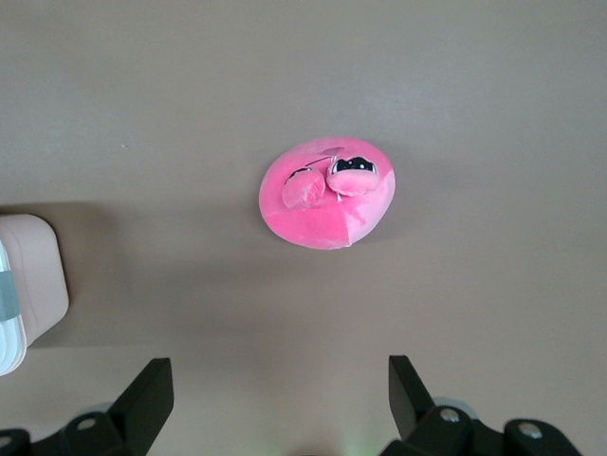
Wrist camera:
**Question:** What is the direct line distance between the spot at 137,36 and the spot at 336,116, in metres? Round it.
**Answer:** roughly 0.32 m

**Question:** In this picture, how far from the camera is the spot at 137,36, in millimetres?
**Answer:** roughly 544 mm

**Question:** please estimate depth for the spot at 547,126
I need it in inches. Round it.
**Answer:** roughly 21 in

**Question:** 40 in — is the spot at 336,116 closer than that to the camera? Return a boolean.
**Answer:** true

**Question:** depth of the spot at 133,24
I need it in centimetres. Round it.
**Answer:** roughly 54 cm

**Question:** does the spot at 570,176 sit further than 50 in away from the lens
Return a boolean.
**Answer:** false

